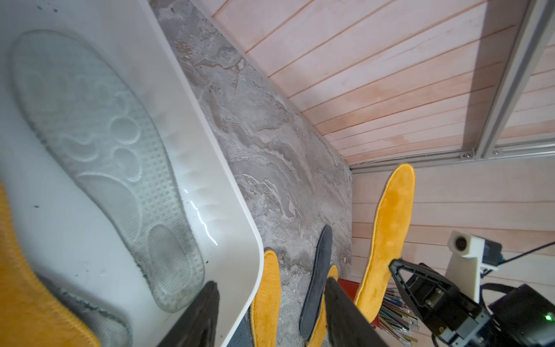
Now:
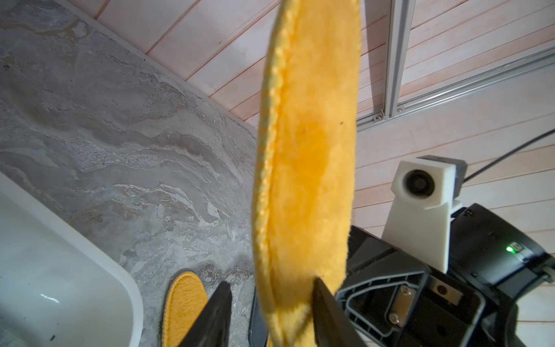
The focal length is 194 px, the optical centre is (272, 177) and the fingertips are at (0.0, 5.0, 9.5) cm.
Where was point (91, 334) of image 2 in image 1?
[229, 267]
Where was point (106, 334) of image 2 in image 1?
[240, 270]
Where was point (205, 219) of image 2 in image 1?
[286, 214]
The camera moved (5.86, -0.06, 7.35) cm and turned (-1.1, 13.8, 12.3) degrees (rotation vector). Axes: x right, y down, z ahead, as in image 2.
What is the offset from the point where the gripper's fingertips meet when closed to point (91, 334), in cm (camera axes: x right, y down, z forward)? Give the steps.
In image 1: (229, 267)
Lens distortion: small
Without the rotation = (229, 267) rotated by (1.1, -13.8, -12.3) degrees = (199, 282)
Shift in x = 199 - 91 = 108 px
Pixels from centre = 199 - 272 = -73 px
Depth = (focal length * move right - pixels from centre * move ahead) / shift = (194 * 5.86 - (-73) * 7.35) / 108 = (1136.84 - (-536.55)) / 108 = 1673.39 / 108 = 15.5 cm
Right of the camera ~ -14.5 cm
Down from the camera ~ 11.7 cm
From the fingertips = (right, down, depth) - fingertips = (-14.5, 11.7, 15.5) - (0.0, 5.0, 9.5) = (-14.5, 6.7, 6.0) cm
Between the fingers? no
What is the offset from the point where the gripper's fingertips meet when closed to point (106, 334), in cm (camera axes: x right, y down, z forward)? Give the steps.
In image 1: (240, 270)
Lens distortion: small
Without the rotation = (240, 270) rotated by (1.1, -13.8, -12.3) degrees = (212, 281)
Shift in x = 212 - 106 = 106 px
Pixels from centre = 212 - 272 = -60 px
Depth = (focal length * move right - pixels from centre * move ahead) / shift = (194 * 5.86 - (-60) * 7.35) / 106 = (1136.84 - (-441)) / 106 = 1577.84 / 106 = 14.9 cm
Right of the camera ~ -12.8 cm
Down from the camera ~ 11.3 cm
From the fingertips = (right, down, depth) - fingertips = (-12.8, 11.3, 14.9) - (0.0, 5.0, 9.5) = (-12.8, 6.3, 5.4) cm
Between the fingers? no
